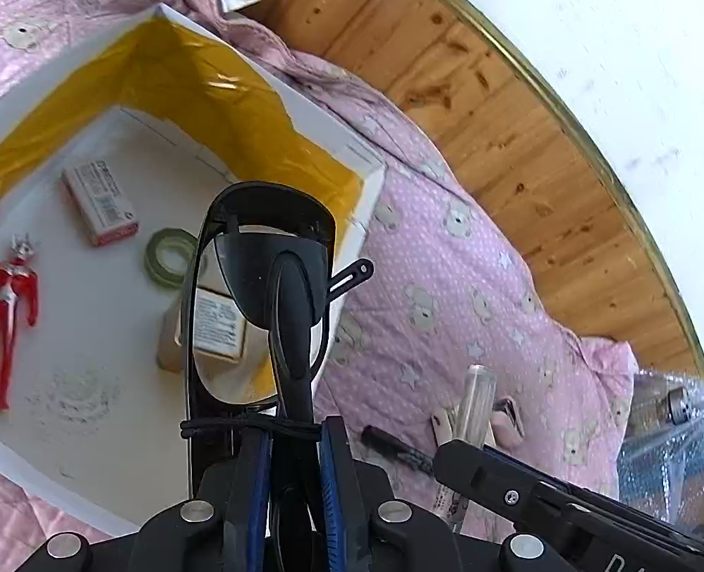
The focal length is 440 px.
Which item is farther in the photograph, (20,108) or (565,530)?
(20,108)

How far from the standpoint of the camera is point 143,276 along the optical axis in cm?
29.1

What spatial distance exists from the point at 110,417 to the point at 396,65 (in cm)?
48.4

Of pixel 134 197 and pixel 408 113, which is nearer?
pixel 134 197

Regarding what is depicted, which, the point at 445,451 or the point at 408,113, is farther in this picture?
the point at 408,113

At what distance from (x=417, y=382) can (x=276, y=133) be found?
26.9cm

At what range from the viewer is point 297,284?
0.116 meters

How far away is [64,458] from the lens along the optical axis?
0.673ft

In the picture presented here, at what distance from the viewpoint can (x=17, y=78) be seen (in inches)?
10.91

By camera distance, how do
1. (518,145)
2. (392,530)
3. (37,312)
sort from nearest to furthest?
(392,530) → (37,312) → (518,145)

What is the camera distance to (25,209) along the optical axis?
9.64 inches

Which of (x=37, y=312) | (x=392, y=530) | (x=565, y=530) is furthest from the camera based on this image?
(x=37, y=312)

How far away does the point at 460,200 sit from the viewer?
1.848 ft

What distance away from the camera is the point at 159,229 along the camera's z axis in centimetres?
31.5

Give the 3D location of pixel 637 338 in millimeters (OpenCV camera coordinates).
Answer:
(524, 84, 660)

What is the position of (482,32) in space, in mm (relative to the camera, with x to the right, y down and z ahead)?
(159, -291, 424)

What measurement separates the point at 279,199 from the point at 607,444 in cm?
76.5

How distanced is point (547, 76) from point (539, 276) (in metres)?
0.316

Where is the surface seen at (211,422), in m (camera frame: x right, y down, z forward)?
(-0.040, 0.040, 0.116)

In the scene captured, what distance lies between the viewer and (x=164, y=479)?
0.786ft

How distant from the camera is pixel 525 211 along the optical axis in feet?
1.892

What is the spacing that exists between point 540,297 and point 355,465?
0.662 meters

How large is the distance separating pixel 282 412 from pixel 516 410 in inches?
17.54
